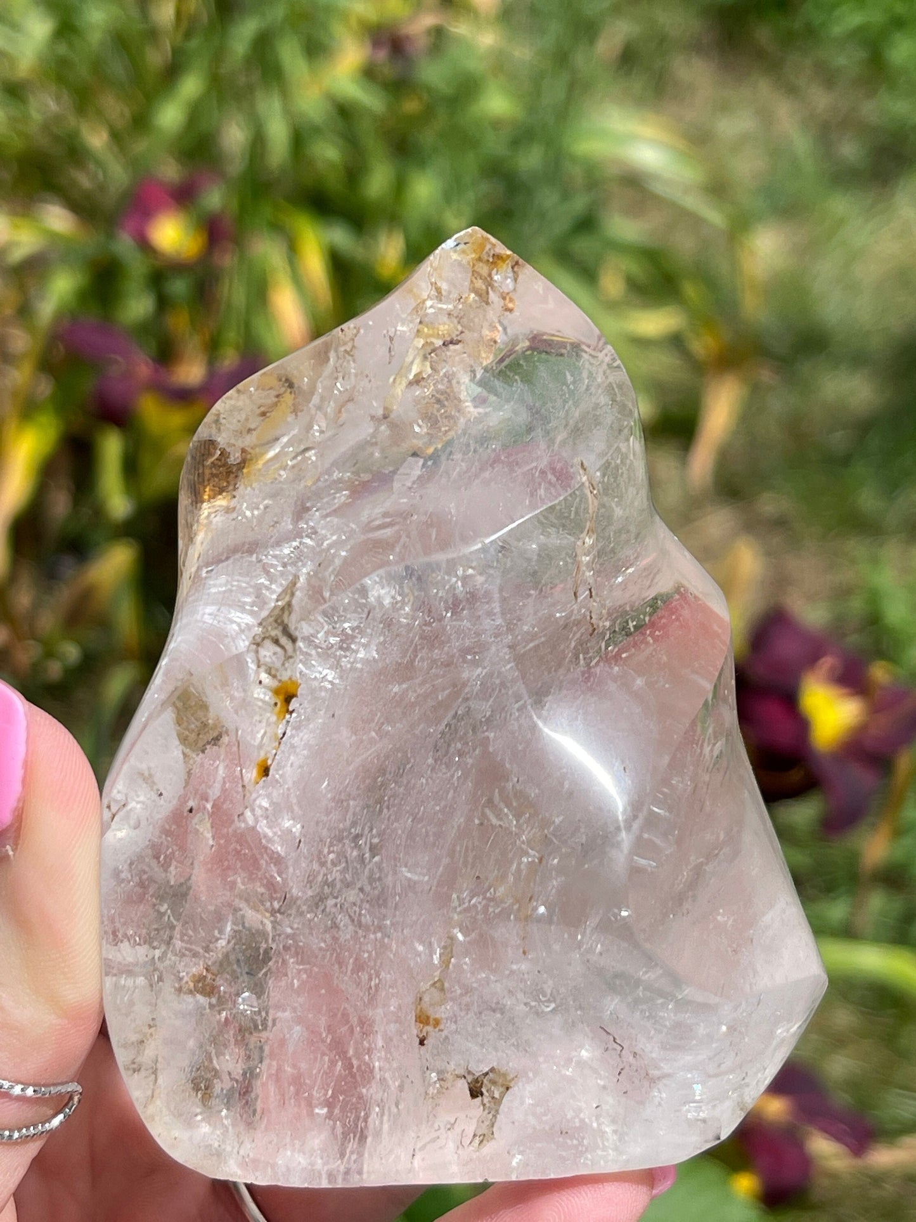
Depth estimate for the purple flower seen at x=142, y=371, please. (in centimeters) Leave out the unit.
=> 75.0
